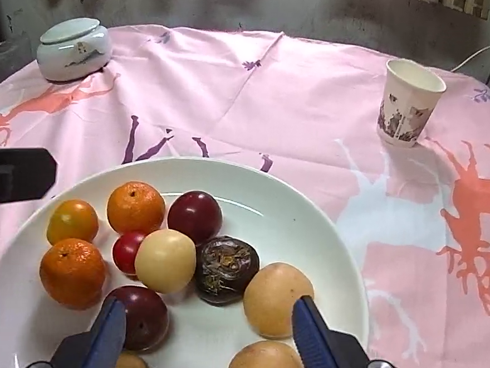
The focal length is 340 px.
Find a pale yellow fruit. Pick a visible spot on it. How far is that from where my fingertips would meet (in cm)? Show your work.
Where the fingertips would meet: at (213, 311), depth: about 12.9 cm
Pale yellow fruit: at (165, 260), depth: about 20.1 cm
Ahead = object depth - fingertip depth = 20.1 - 12.9 = 7.2 cm
Right of the fingertips: about -2.8 cm
Down from the fingertips: about -1.1 cm
Straight-line distance = sqrt(ahead^2 + right^2 + down^2) = sqrt(7.2^2 + (-2.8)^2 + (-1.1)^2) = 7.8 cm
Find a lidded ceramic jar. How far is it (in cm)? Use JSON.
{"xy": [73, 51], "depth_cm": 47.1}
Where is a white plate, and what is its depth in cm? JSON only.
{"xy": [215, 166], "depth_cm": 27.8}
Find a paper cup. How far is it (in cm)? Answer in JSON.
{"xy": [410, 106], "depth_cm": 29.8}
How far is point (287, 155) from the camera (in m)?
0.336
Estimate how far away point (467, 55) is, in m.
0.740
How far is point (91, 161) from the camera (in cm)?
34.6
